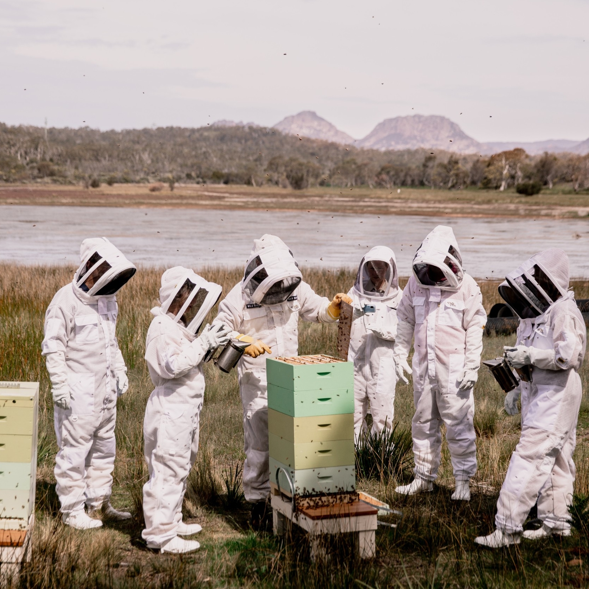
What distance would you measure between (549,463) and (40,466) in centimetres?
525

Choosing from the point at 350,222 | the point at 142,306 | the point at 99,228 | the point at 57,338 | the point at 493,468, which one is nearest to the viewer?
the point at 57,338

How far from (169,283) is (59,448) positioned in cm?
193

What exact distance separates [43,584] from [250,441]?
7.53ft

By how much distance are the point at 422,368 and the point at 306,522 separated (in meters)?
2.42

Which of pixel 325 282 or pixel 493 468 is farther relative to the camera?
pixel 325 282

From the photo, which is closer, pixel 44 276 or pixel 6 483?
pixel 6 483

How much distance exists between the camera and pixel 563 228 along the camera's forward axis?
178ft

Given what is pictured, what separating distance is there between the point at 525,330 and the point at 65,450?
160 inches

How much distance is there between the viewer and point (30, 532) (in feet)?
16.5

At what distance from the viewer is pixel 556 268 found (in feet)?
19.3

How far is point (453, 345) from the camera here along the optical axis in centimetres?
706

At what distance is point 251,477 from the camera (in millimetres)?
6481

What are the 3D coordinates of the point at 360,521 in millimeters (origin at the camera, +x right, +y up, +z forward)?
(477, -1646, 5293)

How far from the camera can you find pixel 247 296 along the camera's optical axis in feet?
22.0

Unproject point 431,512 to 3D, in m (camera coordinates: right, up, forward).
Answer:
(1.19, -1.89, 6.35)

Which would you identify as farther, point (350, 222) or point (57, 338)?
point (350, 222)

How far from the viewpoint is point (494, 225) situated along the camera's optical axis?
5762 centimetres

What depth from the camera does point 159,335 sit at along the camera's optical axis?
576cm

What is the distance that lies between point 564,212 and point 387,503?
2723 inches

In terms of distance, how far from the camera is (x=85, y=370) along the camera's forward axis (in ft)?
20.8

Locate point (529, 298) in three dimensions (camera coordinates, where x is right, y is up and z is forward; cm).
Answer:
(192, -4, 595)

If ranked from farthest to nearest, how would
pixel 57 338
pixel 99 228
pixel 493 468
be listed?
pixel 99 228
pixel 493 468
pixel 57 338
